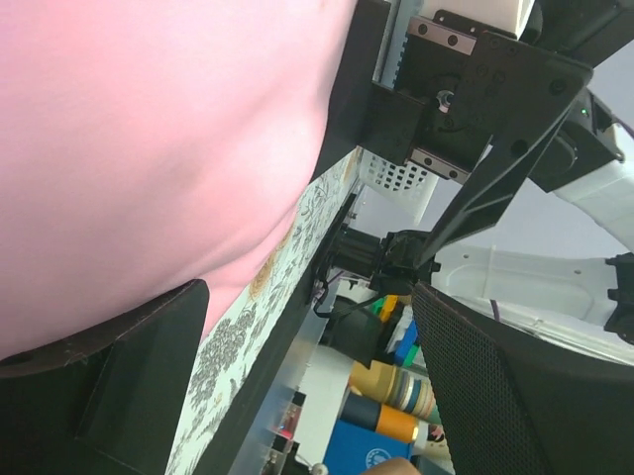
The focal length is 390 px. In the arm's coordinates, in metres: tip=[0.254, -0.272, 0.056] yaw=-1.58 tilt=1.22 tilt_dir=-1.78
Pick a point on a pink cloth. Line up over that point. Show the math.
Pink cloth: pixel (163, 121)
Where the gripper would land: (218, 257)
Gap right in the image ~ 0.006 m (measured in the arm's xy plane; from this camera angle, the point appears left of the landing spot)
Gap up in the image ~ 0.066 m
Image right, in the arm's axes = (cos(yaw), sin(yaw)) = (cos(-1.58), sin(-1.58)) = (-0.009, -1.000)
Image up, in the arm's axes = (-sin(yaw), cos(yaw)) = (1.000, -0.009)
Move = gap right * image right + gap up * image up = 0.006 * (-0.009, -1.000) + 0.066 * (1.000, -0.009) = (0.066, -0.007) m
Target = tip + move = (0.254, -0.272) + (0.066, -0.007) = (0.320, -0.279) m
Length of the move = sqrt(0.066**2 + (-0.007)**2) = 0.066 m
Lined up before moving (within 0.02 m)? 0.066 >= 0.02, so no
